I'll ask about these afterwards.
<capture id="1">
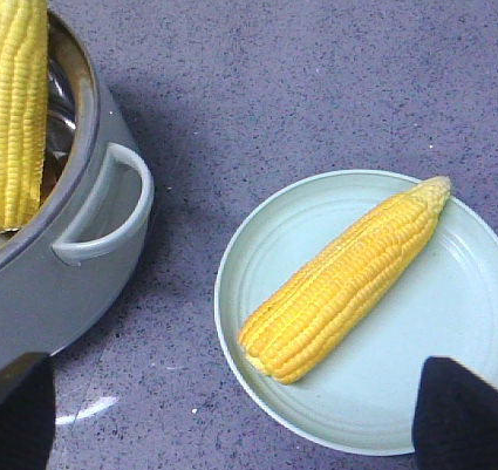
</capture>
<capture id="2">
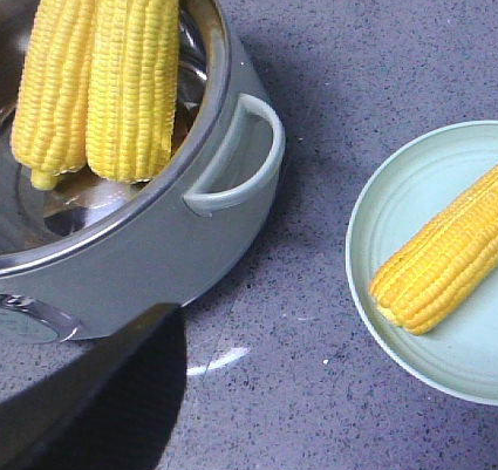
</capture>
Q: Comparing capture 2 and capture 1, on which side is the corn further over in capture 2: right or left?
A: right
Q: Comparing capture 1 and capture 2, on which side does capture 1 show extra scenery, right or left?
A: right
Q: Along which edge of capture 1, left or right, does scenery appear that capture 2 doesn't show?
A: right
